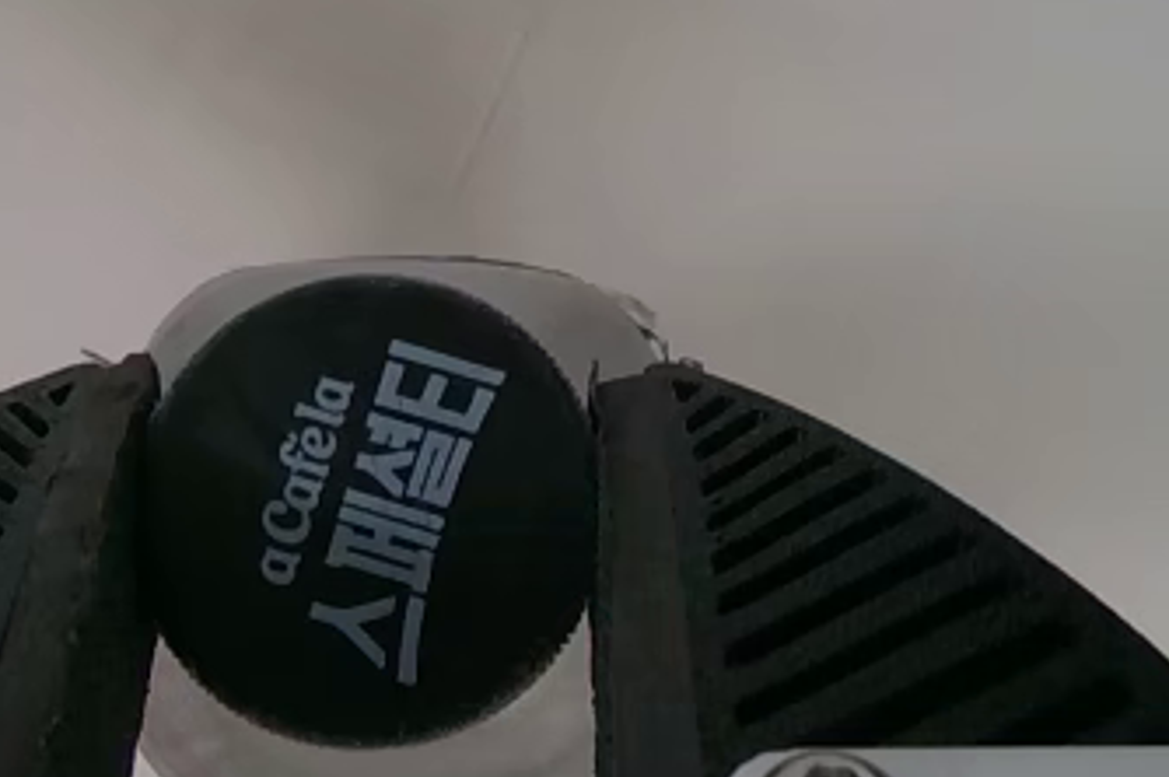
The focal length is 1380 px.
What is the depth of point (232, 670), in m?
0.110
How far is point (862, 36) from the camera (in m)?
0.329
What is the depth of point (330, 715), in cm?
11.0
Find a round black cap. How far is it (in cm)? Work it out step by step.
Position in the image: (369, 537)
Opposite edges: (367, 278), (367, 743)
Apparent size = 743 - 278 = 465 px
Physical size: about 3.7 cm
Depth = focal length * physical size / apparent size = 1380 * 3.7 / 465 = 11.0 cm
